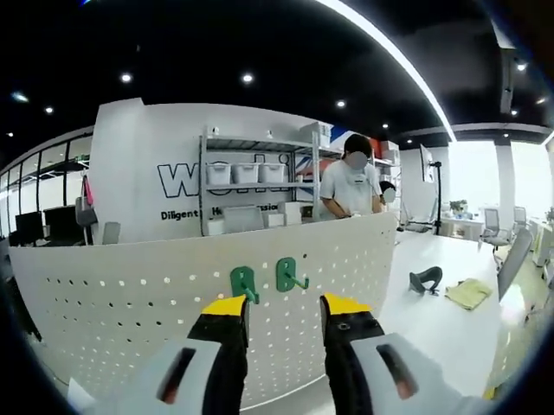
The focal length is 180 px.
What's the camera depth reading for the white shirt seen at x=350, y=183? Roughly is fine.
1.4m

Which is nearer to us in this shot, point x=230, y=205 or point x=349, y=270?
point x=349, y=270

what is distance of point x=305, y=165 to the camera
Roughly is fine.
3.1m

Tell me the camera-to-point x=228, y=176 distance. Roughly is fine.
2.0m

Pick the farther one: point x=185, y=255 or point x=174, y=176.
point x=174, y=176

